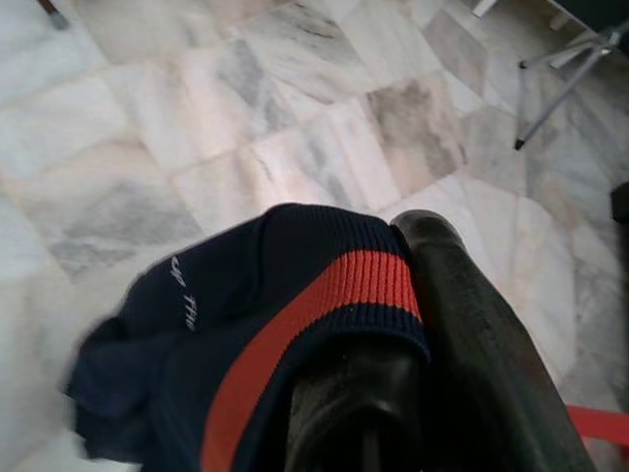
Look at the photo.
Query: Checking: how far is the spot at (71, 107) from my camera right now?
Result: The camera is 83.3 centimetres from the spot at (71, 107).
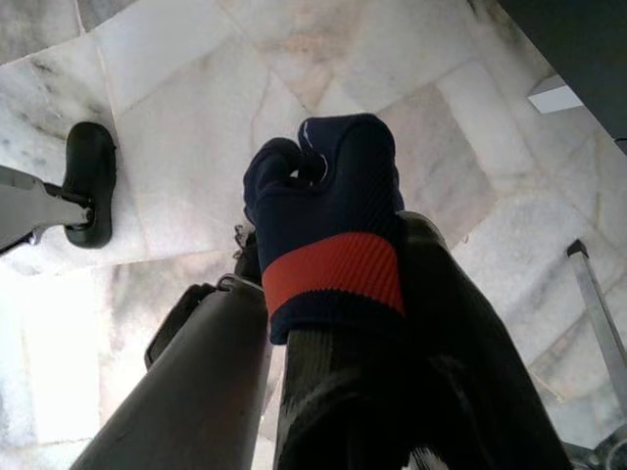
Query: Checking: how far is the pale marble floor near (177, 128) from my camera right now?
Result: The camera is 61.2 centimetres from the pale marble floor near (177, 128).
